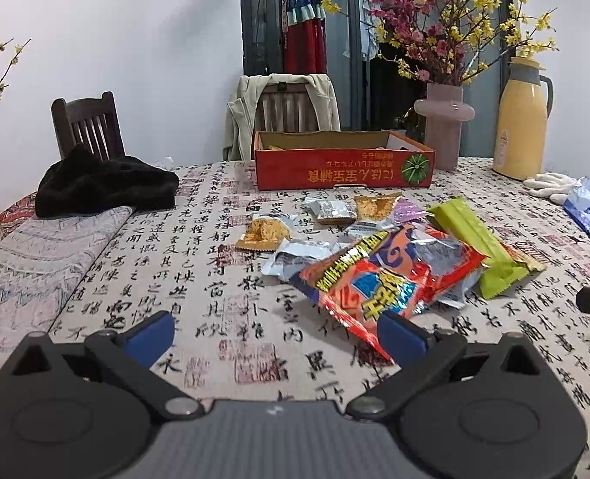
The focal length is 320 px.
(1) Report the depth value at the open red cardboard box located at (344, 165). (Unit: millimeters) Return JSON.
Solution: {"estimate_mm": 515}
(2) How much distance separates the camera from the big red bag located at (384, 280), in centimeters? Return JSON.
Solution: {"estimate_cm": 24.1}
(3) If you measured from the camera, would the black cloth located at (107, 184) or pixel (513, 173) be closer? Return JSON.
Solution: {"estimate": "black cloth located at (107, 184)"}
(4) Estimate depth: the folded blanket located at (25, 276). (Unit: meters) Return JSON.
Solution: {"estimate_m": 0.272}
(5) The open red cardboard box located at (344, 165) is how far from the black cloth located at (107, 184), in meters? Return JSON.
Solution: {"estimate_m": 0.393}
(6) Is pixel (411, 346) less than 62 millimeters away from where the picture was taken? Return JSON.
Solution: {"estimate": false}
